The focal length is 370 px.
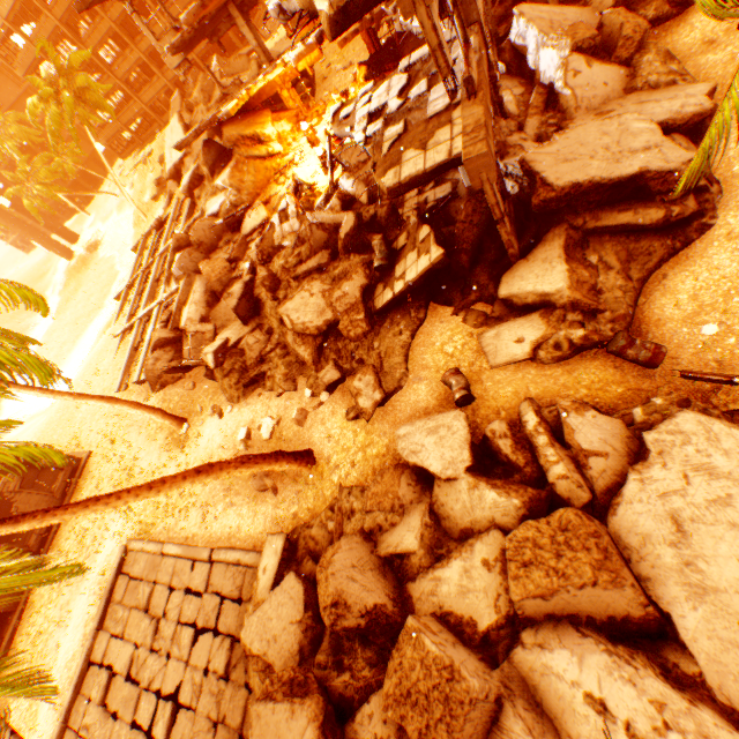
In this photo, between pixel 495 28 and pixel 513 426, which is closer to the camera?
pixel 513 426

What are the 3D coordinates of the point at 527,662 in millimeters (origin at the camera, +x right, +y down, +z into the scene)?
(2153, 3998, 5047)

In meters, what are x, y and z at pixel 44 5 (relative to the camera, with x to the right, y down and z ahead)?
(-32.25, -36.14, 36.66)

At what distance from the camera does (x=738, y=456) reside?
5.90m

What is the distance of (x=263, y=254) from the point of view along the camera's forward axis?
1436cm

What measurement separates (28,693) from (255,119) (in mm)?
23012

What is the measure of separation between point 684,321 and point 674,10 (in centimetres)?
1009

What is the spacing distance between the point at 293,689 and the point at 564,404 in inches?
284

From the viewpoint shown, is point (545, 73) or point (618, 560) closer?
point (618, 560)

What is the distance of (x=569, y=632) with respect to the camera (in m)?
5.11

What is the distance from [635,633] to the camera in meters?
5.28

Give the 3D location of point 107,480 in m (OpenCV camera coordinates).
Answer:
(-12.72, 5.42, 17.97)

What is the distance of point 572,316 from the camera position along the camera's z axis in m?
8.30

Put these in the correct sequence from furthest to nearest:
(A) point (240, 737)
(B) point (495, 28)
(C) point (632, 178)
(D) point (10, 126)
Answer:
(D) point (10, 126)
(B) point (495, 28)
(A) point (240, 737)
(C) point (632, 178)

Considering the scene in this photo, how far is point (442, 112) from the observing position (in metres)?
7.94

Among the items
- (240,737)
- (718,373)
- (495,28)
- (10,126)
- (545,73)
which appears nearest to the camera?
(718,373)

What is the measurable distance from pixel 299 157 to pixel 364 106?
30.5 feet

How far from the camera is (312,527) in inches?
380

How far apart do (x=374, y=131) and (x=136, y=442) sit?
57.3 ft

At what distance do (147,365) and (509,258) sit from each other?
1623 centimetres

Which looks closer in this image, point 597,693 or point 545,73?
point 597,693

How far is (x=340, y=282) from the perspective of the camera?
12.1m

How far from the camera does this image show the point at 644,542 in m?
5.64
